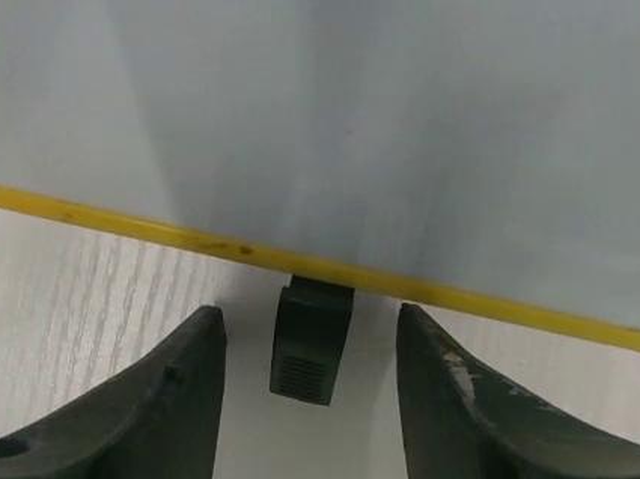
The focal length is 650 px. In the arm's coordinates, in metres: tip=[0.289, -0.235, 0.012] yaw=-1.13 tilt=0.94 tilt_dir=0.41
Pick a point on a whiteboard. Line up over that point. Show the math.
Whiteboard: pixel (557, 95)
Going straight down, the gripper lands at: (309, 322)
Gap right in the image ≈ 0.030 m
Gap up in the image ≈ 0.033 m
Image right, in the arm's axes = (cos(yaw), sin(yaw)) = (cos(-1.13), sin(-1.13)) = (0.427, -0.904)
Image up, in the arm's axes = (-sin(yaw), cos(yaw)) = (0.904, 0.427)
Move = gap right × image right + gap up × image up = 0.030 × (0.427, -0.904) + 0.033 × (0.904, 0.427) = (0.043, -0.013) m
New position = tip + move = (0.289, -0.235) + (0.043, -0.013) = (0.332, -0.248) m
Length of the move = √(0.043² + (-0.013)²) = 0.045 m
Lined up to begin with (within 0.02 m)? 0.045 ≥ 0.02, so no
